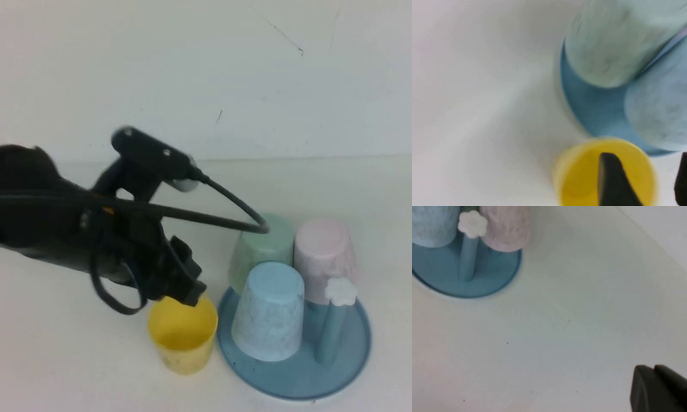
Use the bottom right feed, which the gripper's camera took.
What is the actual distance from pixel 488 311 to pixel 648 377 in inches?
13.40

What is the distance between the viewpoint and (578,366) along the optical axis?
445 millimetres

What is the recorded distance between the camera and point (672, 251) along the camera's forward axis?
58.9 centimetres

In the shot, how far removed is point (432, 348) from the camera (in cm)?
37.2

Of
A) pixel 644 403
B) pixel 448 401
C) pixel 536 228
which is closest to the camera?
pixel 644 403

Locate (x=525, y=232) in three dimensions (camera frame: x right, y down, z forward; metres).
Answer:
(-0.032, -0.115, 0.367)

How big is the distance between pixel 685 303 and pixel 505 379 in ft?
1.388

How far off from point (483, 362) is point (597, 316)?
22.1 cm

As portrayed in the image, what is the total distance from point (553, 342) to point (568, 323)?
4.7cm

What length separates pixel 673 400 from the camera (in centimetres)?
8.7

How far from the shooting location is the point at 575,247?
1.664 ft

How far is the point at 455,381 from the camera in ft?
1.219

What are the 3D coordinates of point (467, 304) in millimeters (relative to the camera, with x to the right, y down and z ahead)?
(-126, -16, 405)

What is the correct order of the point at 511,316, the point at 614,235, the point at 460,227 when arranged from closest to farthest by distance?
the point at 460,227 → the point at 511,316 → the point at 614,235

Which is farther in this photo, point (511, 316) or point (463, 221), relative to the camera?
point (511, 316)

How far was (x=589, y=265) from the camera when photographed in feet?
1.669

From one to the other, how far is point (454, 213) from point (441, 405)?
0.824 feet

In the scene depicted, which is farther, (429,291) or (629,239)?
(629,239)

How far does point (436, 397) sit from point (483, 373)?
0.068 metres

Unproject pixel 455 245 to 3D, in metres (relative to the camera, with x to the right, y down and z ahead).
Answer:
(-0.148, -0.110, 0.419)

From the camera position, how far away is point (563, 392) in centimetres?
42.4

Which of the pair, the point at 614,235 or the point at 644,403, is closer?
the point at 644,403

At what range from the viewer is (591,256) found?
20.31 inches
